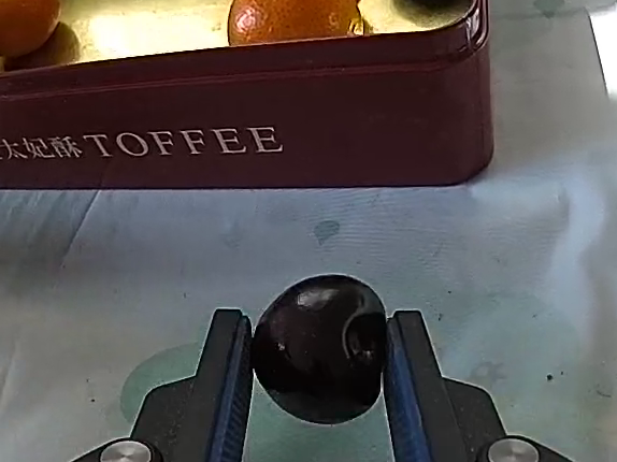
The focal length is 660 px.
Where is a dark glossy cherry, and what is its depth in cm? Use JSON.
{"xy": [321, 364], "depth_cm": 10.9}
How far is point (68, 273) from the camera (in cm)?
18.6
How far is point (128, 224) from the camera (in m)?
0.195
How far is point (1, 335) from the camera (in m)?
0.175
